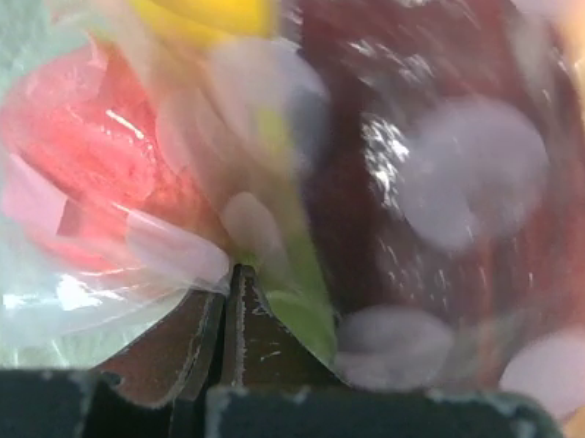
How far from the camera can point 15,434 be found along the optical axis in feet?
0.101

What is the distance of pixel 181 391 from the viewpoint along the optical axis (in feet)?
0.232

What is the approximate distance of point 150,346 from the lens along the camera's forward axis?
3.49 inches

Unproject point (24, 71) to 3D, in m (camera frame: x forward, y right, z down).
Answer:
(0.228, -0.111, -0.061)

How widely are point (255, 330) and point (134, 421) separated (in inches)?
2.19

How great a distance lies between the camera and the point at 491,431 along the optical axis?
0.033 meters

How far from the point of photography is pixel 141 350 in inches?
3.43

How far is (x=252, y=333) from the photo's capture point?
96 millimetres

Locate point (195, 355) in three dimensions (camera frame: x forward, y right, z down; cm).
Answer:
(8.6, -1.5, 2.1)

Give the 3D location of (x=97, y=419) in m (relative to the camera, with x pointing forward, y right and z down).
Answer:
(0.038, -0.013, 0.013)

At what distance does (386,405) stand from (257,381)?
4.6 centimetres

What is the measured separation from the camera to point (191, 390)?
72mm

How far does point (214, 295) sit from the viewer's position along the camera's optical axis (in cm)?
11.7

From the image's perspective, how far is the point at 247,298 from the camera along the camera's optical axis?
115mm
